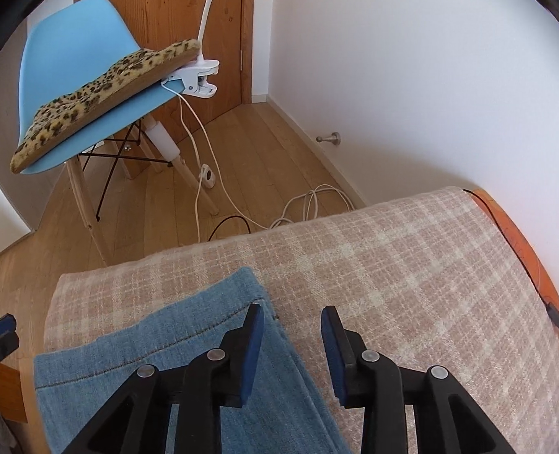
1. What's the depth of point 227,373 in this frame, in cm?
Point 227,373 sits about 6.6 centimeters away.
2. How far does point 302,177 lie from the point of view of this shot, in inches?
It's 32.3 inches away.
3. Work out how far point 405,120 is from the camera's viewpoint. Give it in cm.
I'd estimate 43.4 centimeters.
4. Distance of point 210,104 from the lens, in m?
Its depth is about 1.107 meters.
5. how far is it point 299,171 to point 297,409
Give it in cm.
I get 79.7 centimeters.
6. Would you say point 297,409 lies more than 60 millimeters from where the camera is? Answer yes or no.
yes
